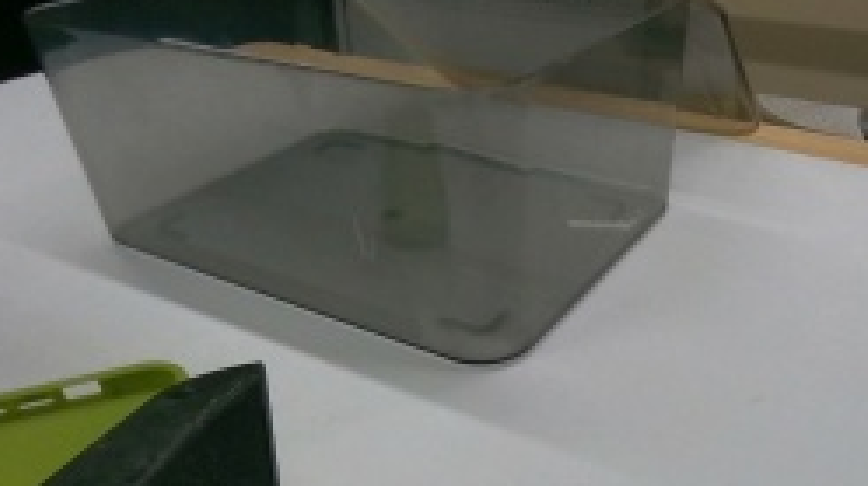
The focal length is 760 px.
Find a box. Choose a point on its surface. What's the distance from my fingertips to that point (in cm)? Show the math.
Where the fingertips would meet: at (607, 403), depth ≈ 11.2 cm
Box: at (372, 131), depth ≈ 23.3 cm
Forward = object depth − fingertip depth = 23.3 − 11.2 = 12.1 cm
Right of the fingertips ≈ -6.2 cm
Down from the fingertips ≈ -7.5 cm
Distance = √(forward² + right² + down²) = √(12.1² + (-6.2)² + (-7.5)²) = 15.5 cm
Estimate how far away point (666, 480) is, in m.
0.222
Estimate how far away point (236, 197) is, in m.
0.284
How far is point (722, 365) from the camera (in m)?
0.269
